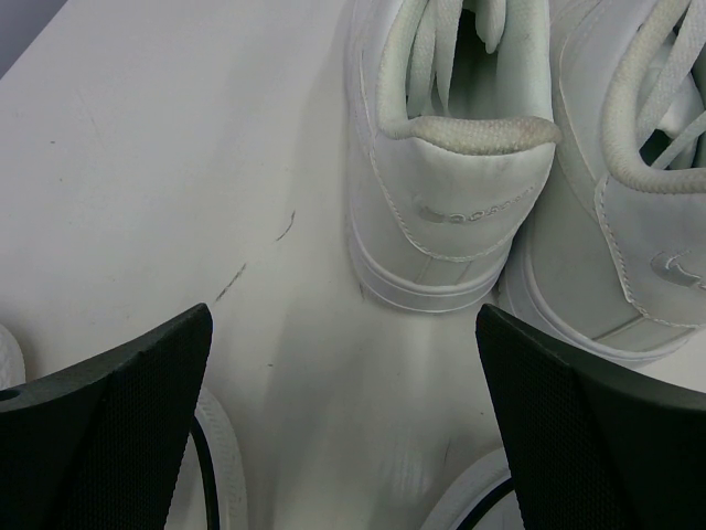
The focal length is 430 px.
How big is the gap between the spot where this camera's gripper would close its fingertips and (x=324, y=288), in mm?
65

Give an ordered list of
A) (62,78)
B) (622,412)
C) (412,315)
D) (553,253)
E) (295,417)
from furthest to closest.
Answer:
(62,78)
(412,315)
(295,417)
(553,253)
(622,412)

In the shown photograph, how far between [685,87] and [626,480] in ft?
0.48

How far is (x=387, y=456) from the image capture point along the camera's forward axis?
179mm

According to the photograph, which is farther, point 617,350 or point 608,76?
point 617,350

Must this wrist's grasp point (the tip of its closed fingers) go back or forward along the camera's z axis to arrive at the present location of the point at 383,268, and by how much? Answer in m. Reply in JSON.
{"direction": "forward", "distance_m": 0.031}

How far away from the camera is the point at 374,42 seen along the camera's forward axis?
0.17 metres

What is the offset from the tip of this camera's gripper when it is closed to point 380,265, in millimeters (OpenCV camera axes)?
(14, -19, 30)

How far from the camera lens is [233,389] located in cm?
19.2

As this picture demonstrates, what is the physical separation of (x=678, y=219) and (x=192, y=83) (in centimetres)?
27.3

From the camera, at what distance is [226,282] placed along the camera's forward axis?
0.704 feet

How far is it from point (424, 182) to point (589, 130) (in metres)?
0.06

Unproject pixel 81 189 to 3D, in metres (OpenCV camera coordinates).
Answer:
(-0.153, -0.044, 0.240)

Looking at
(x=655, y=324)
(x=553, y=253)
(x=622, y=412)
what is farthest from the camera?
(x=553, y=253)

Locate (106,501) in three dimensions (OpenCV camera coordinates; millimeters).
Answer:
(-49, 47, 85)

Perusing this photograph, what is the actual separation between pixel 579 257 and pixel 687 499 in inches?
3.94

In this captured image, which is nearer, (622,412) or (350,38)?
(622,412)

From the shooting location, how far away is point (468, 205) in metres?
0.12

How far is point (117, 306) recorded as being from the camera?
20.9 cm

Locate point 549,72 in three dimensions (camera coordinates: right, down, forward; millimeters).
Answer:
(72, -71, 157)

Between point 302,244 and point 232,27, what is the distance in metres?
0.18

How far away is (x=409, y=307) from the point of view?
7.71 inches

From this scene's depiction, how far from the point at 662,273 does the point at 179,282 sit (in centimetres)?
19.7

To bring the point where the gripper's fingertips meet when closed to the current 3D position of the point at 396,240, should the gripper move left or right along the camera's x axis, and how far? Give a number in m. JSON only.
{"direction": "right", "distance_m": 0.019}

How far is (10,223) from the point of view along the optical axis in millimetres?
230

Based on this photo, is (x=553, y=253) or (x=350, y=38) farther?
(x=350, y=38)

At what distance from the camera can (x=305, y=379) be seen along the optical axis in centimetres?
19.3
